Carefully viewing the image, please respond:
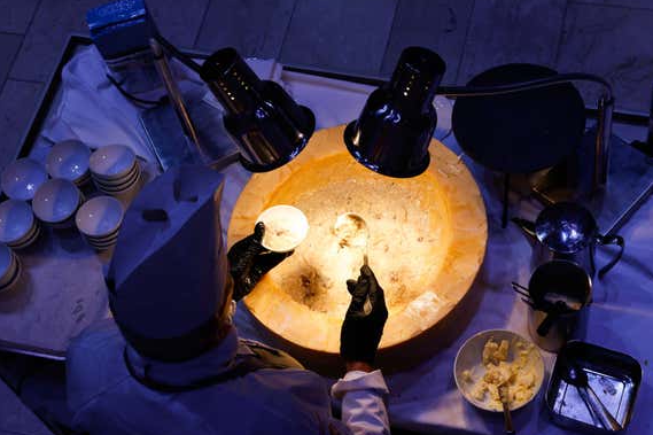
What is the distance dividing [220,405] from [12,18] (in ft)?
9.31

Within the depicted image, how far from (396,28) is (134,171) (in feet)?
4.94

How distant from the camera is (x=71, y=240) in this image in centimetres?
211

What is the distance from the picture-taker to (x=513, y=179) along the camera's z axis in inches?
78.8

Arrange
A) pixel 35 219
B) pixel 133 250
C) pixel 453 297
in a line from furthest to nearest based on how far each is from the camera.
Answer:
pixel 35 219, pixel 453 297, pixel 133 250

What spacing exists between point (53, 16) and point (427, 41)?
5.80 feet

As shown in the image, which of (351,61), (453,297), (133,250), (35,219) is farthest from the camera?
(351,61)

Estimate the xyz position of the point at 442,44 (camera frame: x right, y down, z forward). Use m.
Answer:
(0.48, -0.72, 3.10)

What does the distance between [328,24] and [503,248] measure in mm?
1642

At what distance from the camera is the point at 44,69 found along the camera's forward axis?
3.38 meters

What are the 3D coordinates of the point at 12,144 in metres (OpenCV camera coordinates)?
(-1.37, -0.32, 3.20)

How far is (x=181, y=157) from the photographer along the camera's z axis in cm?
216

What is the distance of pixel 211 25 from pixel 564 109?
6.35 feet

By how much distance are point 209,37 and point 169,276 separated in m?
2.28

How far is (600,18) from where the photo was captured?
9.97ft

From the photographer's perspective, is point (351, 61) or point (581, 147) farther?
point (351, 61)

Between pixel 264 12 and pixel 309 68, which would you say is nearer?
pixel 309 68

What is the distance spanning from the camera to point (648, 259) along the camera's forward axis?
6.23 ft

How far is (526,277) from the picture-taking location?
192 centimetres

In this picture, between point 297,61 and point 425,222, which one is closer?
point 425,222

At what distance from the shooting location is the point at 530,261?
194 centimetres

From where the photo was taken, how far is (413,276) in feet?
6.34

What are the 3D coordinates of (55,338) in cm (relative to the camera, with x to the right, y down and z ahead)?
(-73, 33, 199)
